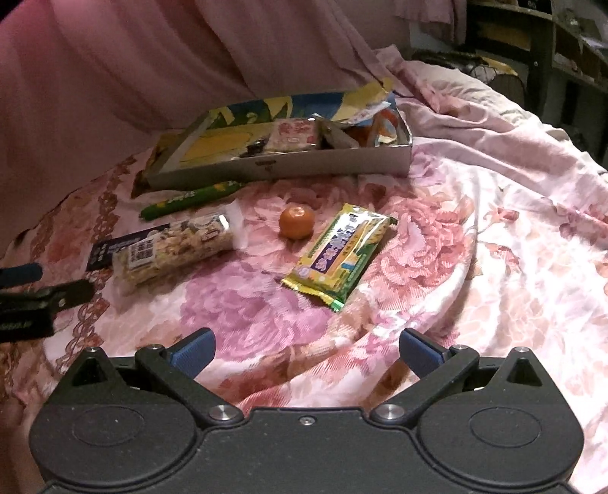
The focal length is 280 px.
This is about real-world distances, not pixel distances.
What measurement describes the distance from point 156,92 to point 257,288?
1.757 ft

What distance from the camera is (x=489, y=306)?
7.53 inches

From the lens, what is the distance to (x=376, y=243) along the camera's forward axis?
24.8 cm

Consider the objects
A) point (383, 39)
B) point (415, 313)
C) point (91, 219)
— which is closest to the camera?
point (415, 313)

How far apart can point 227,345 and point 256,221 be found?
136 mm

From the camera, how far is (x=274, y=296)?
23.6 centimetres

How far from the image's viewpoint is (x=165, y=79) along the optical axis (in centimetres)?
46.9

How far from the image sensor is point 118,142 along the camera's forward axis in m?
0.499

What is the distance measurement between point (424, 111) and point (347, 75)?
0.275 meters

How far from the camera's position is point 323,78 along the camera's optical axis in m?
0.562

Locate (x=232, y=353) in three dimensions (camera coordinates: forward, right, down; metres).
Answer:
(0.197, -0.055, 0.067)

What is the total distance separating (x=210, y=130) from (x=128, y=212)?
0.241 meters

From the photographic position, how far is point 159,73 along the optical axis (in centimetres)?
45.2

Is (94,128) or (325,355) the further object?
(94,128)

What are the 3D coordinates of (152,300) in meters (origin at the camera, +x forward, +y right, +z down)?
(0.240, -0.146, 0.036)

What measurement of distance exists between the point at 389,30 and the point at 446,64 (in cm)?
25.5

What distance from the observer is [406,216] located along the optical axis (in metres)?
0.271

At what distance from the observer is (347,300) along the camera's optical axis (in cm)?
22.4

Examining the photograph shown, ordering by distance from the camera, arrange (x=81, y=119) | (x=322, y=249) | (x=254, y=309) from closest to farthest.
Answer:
(x=254, y=309)
(x=322, y=249)
(x=81, y=119)

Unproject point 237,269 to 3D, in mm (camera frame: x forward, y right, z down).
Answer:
(253, -63, 6)

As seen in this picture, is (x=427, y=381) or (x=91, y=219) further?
(x=91, y=219)

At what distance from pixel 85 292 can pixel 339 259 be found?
0.209 meters

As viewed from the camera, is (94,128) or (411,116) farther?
(94,128)
